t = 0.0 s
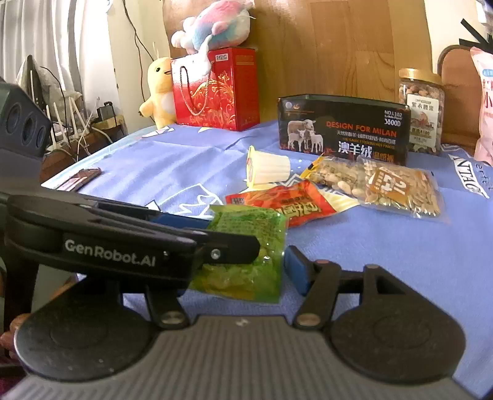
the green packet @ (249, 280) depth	13.8 cm.
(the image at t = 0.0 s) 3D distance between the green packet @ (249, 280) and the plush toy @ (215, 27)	46.6 cm.
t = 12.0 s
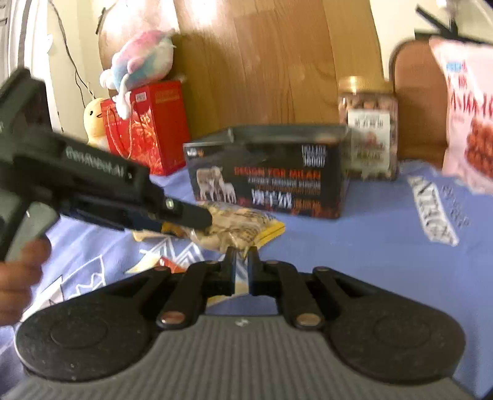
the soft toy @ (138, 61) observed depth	35.2 cm.
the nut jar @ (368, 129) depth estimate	27.3 cm.
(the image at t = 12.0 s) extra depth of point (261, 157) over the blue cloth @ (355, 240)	5.3 cm.
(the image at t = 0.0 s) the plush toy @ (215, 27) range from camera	37.5 cm.
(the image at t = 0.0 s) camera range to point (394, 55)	32.3 cm.
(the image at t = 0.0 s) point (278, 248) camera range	15.2 cm.
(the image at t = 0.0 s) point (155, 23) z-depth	59.4 cm.
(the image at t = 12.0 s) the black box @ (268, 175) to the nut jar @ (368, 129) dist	16.6 cm.
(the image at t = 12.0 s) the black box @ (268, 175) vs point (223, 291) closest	Point (223, 291).
